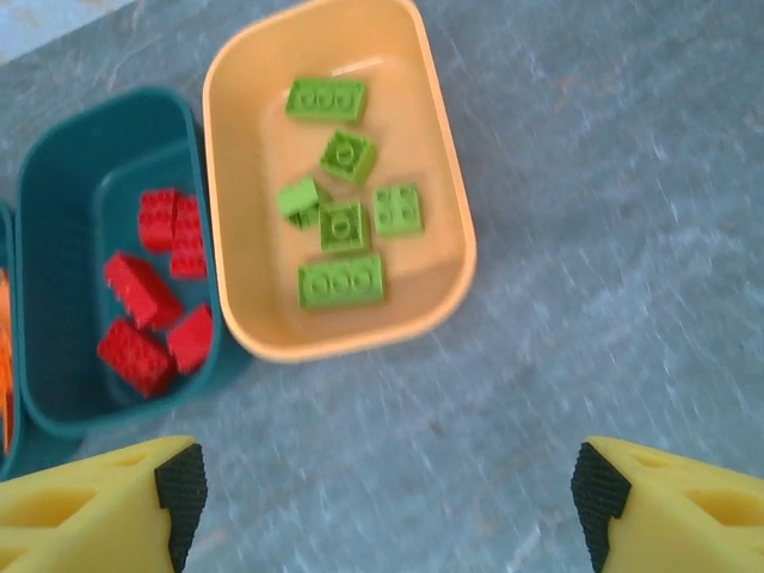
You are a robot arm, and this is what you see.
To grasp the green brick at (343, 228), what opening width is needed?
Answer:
3.5 centimeters
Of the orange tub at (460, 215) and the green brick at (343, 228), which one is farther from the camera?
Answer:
the green brick
